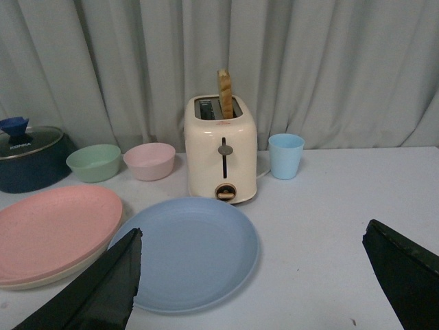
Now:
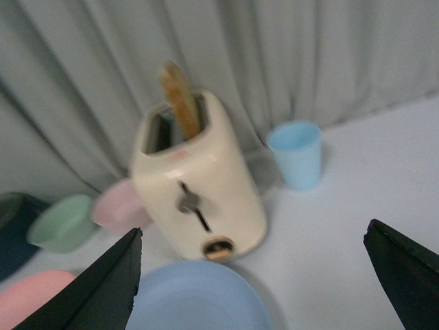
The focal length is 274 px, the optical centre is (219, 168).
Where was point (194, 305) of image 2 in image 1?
[199, 228]
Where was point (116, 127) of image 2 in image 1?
[163, 101]
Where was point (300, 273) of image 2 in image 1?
[274, 223]
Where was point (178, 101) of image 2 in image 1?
[227, 92]
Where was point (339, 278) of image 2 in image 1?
[297, 229]
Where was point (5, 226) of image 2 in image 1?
[51, 149]
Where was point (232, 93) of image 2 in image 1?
[253, 102]
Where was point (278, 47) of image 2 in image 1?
[291, 82]
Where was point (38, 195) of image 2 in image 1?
[74, 136]
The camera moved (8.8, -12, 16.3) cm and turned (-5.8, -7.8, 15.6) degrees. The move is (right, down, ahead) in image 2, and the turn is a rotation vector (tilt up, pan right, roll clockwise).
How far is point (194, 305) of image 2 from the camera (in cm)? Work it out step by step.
In image 1: (199, 228)
Lens distortion: small
Without the rotation = (199, 228) rotated by (5.8, 7.8, -15.6) degrees = (249, 198)
Shift in y = 198 - 305 = -107 px
Pixels from centre = 198 - 168 = 30 px
Depth = (focal length · move down - pixels from centre · move ahead) / shift = (274 · (-12) - 30 · 16.3) / (-107) = (-3288 - 489) / (-107) = -3777 / (-107) = 35.3 cm
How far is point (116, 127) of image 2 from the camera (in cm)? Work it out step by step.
In image 1: (163, 101)
Lens distortion: small
Without the rotation = (163, 101) rotated by (5.8, 7.8, -15.6) degrees = (180, 86)
Shift in x = 180 - 116 = 64 px
Pixels from centre = 180 - 219 = -39 px
Depth = (focal length · move right - pixels from centre · move ahead) / shift = (274 · 8.8 - (-39) · 16.3) / 64 = (2411.2 - (-635.7)) / 64 = 3046.9 / 64 = 47.6 cm
